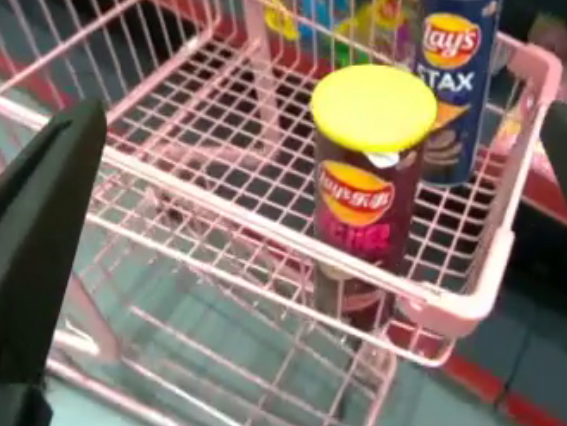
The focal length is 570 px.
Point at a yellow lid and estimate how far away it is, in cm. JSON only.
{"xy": [373, 107], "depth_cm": 31.6}
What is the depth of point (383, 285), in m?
0.338
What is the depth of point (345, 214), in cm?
34.2
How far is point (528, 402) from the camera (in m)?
0.945
